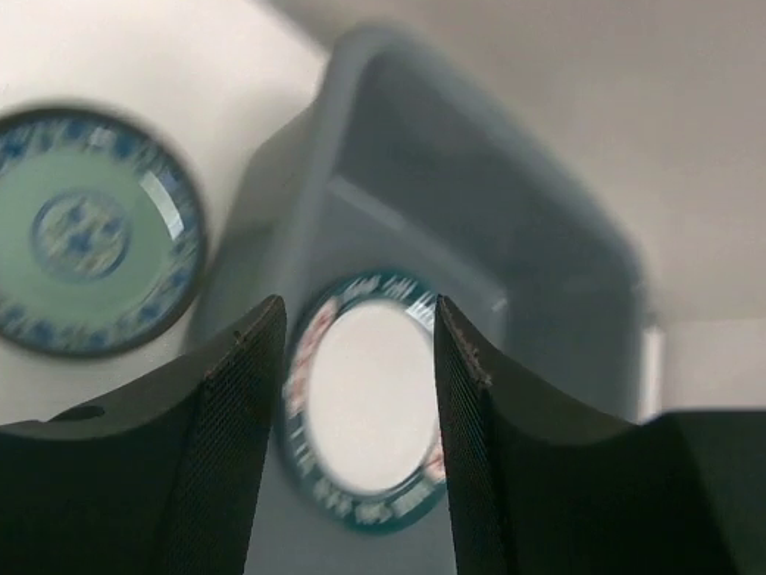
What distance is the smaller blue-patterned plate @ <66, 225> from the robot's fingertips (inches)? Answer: 10.2
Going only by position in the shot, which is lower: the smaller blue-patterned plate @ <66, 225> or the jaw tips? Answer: the jaw tips
